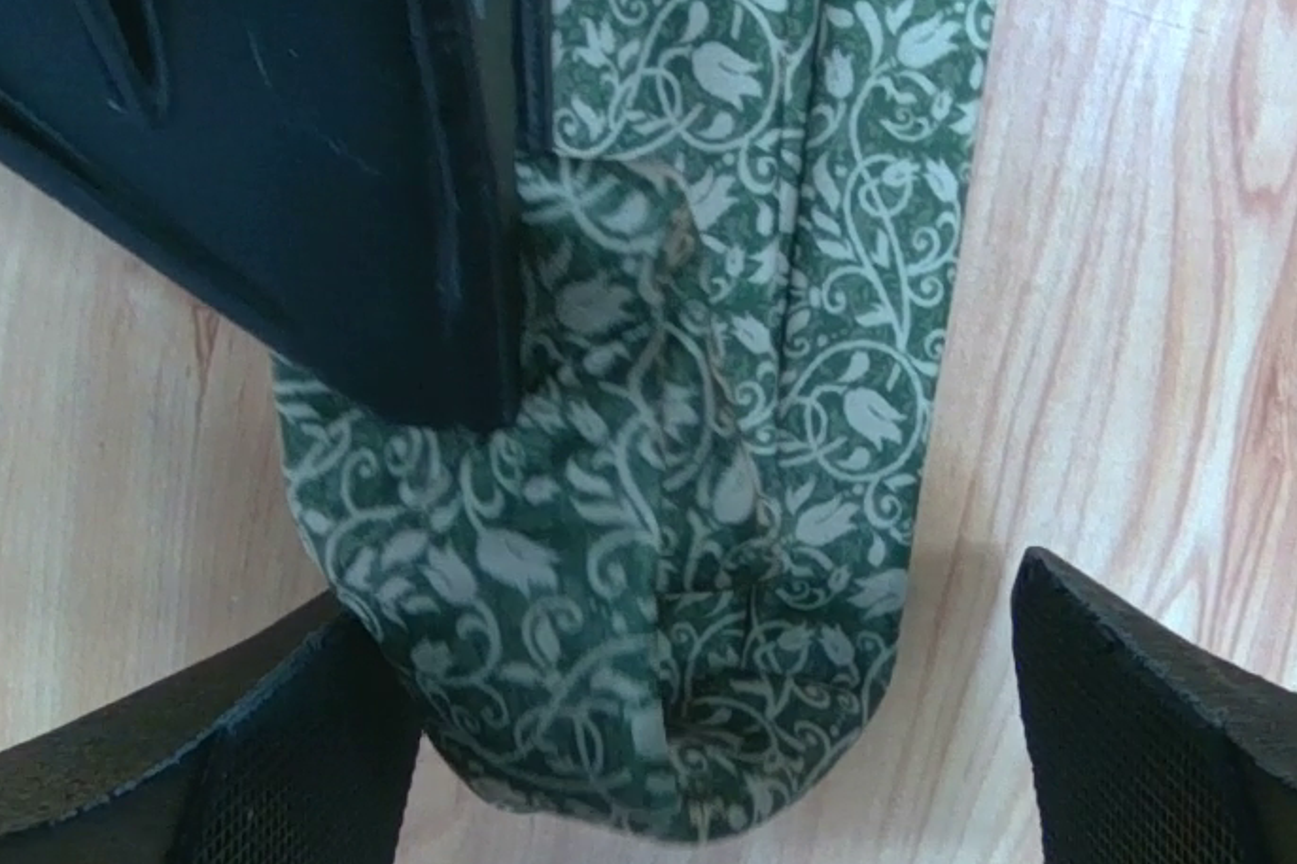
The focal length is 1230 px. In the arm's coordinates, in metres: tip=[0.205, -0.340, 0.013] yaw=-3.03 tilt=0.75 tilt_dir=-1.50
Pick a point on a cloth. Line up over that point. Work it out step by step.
Cloth: at (613, 570)
Spot straight below the gripper: (721, 580)
Gap right in the picture ≈ -0.011 m
Gap up in the picture ≈ 0.012 m
Picture right, in the arm's axes = (cos(yaw), sin(yaw)) = (cos(-3.03), sin(-3.03)) = (-0.994, -0.111)
Picture up, in the arm's axes = (-sin(yaw), cos(yaw)) = (0.111, -0.994)
Move = gap right * picture right + gap up * picture up = -0.011 * (-0.994, -0.111) + 0.012 * (0.111, -0.994) = (0.012, -0.011) m
New position = tip + move = (0.205, -0.340) + (0.012, -0.011) = (0.217, -0.351) m
Distance to move = sqrt(0.012^2 + (-0.011)^2) = 0.016 m
Lined up before moving (within 0.02 m)? 0.016 < 0.02, so yes
